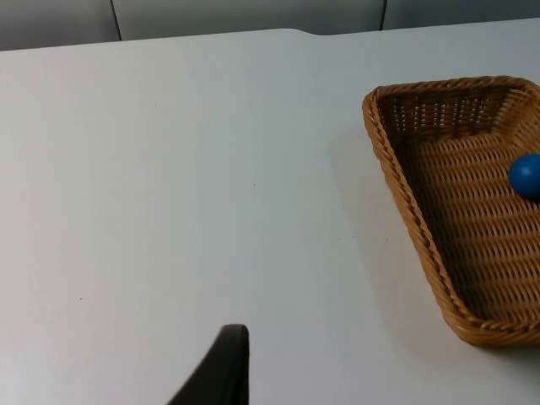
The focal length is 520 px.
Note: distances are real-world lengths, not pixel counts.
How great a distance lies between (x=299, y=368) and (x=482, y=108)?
1.159 feet

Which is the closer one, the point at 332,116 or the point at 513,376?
the point at 513,376

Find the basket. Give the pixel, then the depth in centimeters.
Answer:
(456,210), 51.2 centimeters

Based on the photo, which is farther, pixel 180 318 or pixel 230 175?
pixel 230 175

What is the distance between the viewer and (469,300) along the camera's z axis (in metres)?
0.444

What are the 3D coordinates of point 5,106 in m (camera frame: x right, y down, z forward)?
(-0.326, -0.129, 0.638)

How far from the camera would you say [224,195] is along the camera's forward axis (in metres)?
0.538

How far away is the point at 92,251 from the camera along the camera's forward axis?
0.490 metres

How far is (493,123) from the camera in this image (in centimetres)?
58.2

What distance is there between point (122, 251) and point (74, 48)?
37.9cm

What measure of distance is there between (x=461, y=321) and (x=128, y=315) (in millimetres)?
268

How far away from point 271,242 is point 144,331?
0.464 ft

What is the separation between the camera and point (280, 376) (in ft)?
1.344

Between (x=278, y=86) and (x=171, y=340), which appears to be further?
(x=278, y=86)

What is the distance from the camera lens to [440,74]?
0.684 meters

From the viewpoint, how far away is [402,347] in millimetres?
426

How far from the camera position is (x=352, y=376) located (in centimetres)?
41.0

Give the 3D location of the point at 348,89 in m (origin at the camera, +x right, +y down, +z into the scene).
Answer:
(0.097, -0.156, 0.662)

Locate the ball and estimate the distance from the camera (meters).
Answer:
[526, 175], 0.502 meters
